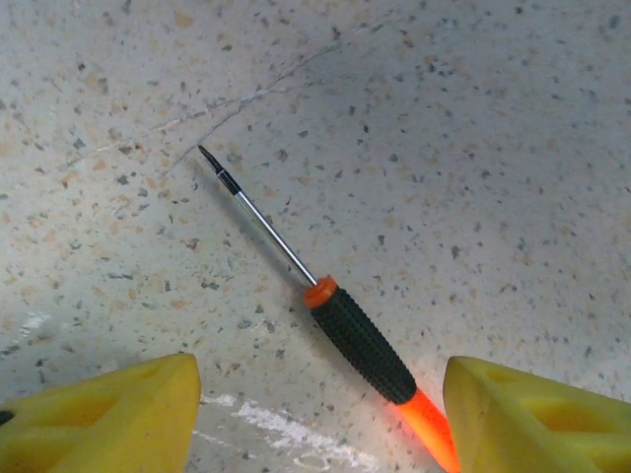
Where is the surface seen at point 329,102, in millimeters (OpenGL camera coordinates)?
(4, 41, -117)

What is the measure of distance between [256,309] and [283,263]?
0.016 meters

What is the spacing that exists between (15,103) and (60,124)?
0.011 meters

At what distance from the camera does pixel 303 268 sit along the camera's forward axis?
0.112 metres

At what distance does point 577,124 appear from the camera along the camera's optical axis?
0.139 meters

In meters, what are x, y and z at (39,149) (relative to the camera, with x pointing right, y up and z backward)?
(-0.072, 0.023, -0.099)

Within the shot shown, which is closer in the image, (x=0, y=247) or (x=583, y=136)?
(x=0, y=247)

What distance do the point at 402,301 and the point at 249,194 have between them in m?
0.061

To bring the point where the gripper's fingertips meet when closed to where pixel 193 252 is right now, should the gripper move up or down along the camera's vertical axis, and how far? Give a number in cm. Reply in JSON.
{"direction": "up", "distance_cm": 2.9}

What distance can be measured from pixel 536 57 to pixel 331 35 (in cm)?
7.5

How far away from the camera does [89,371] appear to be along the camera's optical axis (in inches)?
4.17

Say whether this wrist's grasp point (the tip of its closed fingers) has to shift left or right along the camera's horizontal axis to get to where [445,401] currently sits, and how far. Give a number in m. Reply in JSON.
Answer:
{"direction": "right", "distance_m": 0.030}

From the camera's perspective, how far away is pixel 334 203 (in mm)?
119

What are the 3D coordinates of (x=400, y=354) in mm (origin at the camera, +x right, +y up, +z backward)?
(29, -40, -129)

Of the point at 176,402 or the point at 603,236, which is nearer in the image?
the point at 176,402

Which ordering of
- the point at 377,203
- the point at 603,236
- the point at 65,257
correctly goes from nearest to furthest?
the point at 65,257 < the point at 377,203 < the point at 603,236

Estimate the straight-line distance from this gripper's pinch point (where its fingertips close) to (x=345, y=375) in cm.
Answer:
3.4

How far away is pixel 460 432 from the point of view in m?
0.084

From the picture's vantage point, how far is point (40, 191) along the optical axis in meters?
0.100

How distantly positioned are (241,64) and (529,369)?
0.478ft

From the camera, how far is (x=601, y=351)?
0.492ft

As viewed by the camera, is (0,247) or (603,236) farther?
(603,236)

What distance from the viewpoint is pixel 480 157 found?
0.131m

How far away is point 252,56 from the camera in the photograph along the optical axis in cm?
11.0

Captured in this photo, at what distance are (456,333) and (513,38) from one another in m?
0.103

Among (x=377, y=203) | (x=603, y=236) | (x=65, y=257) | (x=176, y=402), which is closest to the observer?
(x=176, y=402)

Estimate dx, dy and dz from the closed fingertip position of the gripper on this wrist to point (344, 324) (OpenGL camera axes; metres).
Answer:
(0.007, 0.009, -0.017)
